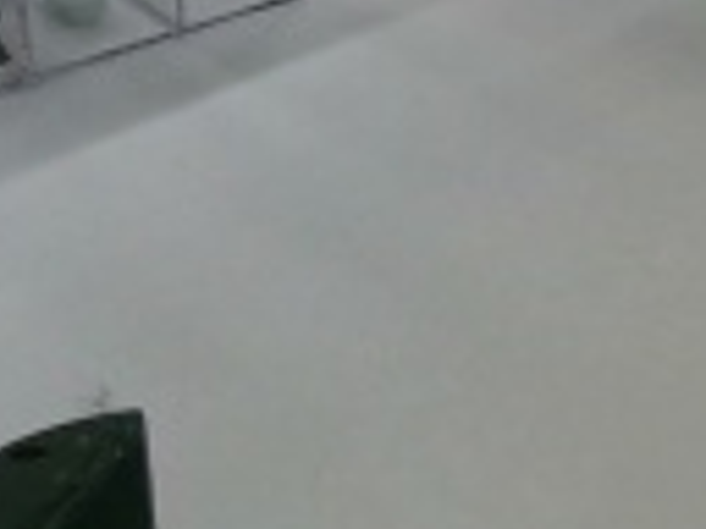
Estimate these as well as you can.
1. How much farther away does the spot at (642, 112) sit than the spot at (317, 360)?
8.0 cm
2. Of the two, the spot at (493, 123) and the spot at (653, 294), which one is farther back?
The spot at (493, 123)
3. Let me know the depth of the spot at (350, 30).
32.9 cm
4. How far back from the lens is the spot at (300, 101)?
29.9 cm
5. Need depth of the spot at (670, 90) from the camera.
31.9 cm
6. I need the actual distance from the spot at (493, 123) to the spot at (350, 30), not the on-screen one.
5.3 cm
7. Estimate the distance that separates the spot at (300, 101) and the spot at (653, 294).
10.0 cm
